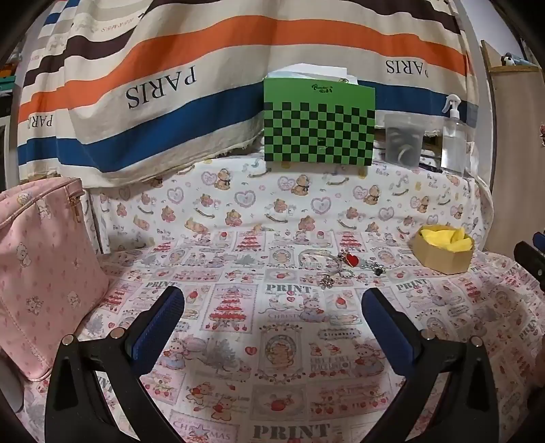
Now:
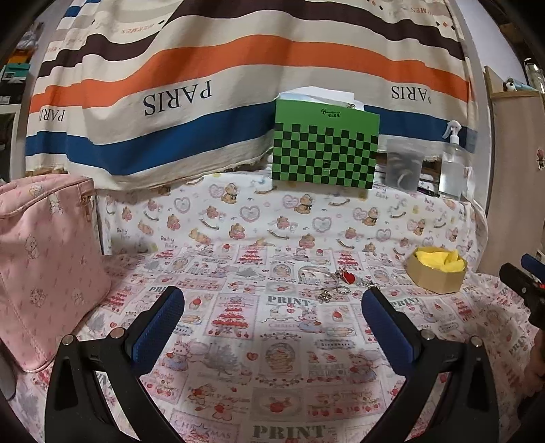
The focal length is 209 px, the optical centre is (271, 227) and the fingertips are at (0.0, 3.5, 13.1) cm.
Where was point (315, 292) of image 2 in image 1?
[317, 277]
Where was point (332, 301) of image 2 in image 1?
[335, 286]
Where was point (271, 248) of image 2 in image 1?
[269, 233]
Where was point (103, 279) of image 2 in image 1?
[99, 279]
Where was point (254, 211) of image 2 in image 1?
[249, 196]
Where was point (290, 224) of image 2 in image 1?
[288, 207]
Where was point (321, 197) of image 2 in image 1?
[318, 177]
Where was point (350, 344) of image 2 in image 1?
[355, 333]
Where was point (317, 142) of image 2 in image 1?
[310, 120]
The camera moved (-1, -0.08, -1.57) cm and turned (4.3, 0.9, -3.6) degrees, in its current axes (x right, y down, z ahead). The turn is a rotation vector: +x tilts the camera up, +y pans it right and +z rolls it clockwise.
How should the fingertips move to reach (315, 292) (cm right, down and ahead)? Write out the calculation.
In image 1: (317, 277)
Lens distortion: small
Without the rotation = (317, 277) rotated by (-4.3, -0.9, 3.6) degrees = (311, 296)
Shift in x = 311 - 315 = -4 px, too small to triangulate
Depth by eye ≈ 28.1 cm
Right of the camera ≈ 6.3 cm
Down from the camera ≈ 9.1 cm
Offset = (right, down, depth) - fingertips = (6.3, 9.1, 28.1) - (0.0, 3.5, 13.1) = (6.3, 5.6, 15.0) cm
Would closing now pinch that exact spot? no
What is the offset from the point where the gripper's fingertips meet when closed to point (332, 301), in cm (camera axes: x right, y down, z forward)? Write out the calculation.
In image 1: (335, 286)
Lens distortion: small
Without the rotation = (335, 286) rotated by (-4.3, -0.9, 3.6) degrees = (329, 307)
Shift in y = 307 - 301 = 6 px, too small to triangulate
Depth by eye ≈ 26.3 cm
Right of the camera ≈ 8.4 cm
Down from the camera ≈ 10.0 cm
Offset = (right, down, depth) - fingertips = (8.4, 10.0, 26.3) - (0.0, 3.5, 13.1) = (8.4, 6.5, 13.2) cm
Would closing now pinch that exact spot? no
